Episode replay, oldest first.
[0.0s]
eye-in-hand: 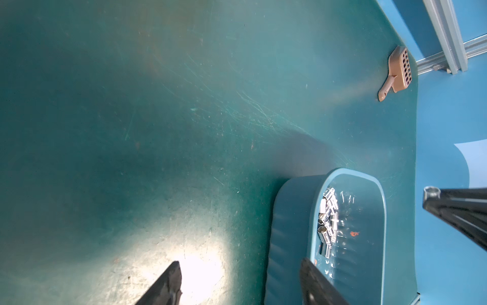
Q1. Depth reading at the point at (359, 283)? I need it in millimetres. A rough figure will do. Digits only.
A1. 237

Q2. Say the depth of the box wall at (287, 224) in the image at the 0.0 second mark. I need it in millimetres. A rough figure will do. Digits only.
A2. 168

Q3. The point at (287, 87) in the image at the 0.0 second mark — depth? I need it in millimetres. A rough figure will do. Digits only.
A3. 212

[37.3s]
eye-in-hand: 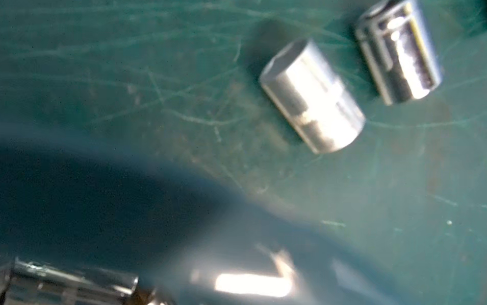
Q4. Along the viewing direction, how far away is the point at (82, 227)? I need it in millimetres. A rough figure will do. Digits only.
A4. 71

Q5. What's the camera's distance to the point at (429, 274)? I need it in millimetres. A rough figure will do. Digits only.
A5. 125

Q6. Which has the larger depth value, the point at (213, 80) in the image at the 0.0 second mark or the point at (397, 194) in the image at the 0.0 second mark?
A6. point at (397, 194) in the image at the 0.0 second mark

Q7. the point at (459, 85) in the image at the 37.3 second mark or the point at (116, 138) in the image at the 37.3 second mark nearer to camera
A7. point at (116, 138) in the image at the 37.3 second mark

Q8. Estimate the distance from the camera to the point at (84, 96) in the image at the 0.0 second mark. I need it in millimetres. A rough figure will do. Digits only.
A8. 109

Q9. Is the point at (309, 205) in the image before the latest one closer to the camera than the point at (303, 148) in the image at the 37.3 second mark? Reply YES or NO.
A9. NO

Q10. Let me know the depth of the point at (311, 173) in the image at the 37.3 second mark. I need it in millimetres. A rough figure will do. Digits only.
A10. 98

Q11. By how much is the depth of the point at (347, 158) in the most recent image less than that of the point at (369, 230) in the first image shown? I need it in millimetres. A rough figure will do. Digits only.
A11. 140

